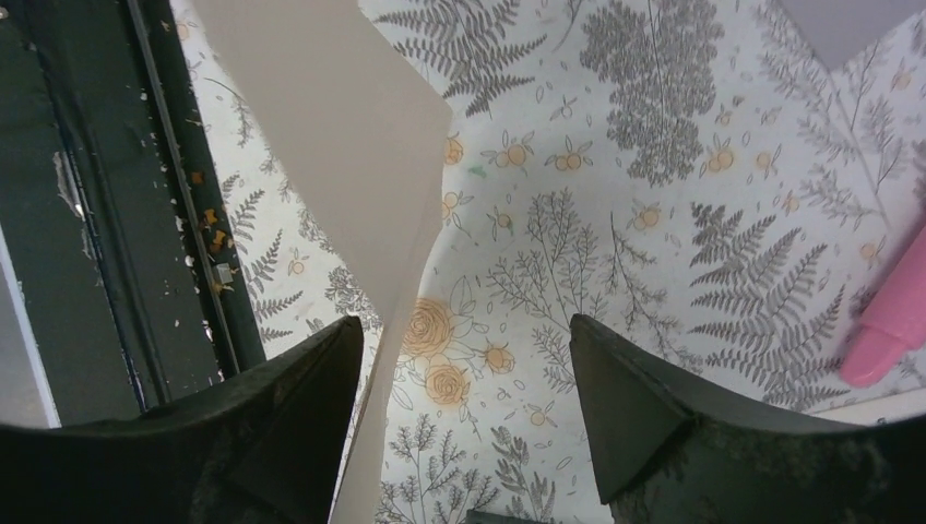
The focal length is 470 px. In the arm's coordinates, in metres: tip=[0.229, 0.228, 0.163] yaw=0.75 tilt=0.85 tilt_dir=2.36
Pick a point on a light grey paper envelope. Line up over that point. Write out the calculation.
Light grey paper envelope: pixel (843, 24)
Spot straight below the gripper: (478, 287)
Offset right in the picture: about 0.228 m
Offset up in the picture: about 0.164 m
Picture right, in the arm's axes = (cos(yaw), sin(yaw)) = (cos(0.75), sin(0.75)) = (0.732, 0.682)
Picture up, in the arm's axes = (-sin(yaw), cos(yaw)) = (-0.682, 0.732)
Move = offset right * picture right + offset up * picture up = 0.228 * (0.732, 0.682) + 0.164 * (-0.682, 0.732) = (0.055, 0.276) m
Target = tip + move = (0.229, 0.228) + (0.055, 0.276) = (0.284, 0.504) m
Distance to move = sqrt(0.055^2 + 0.276^2) = 0.281 m
Lined up to begin with (within 0.02 m)? 0.281 >= 0.02, so no
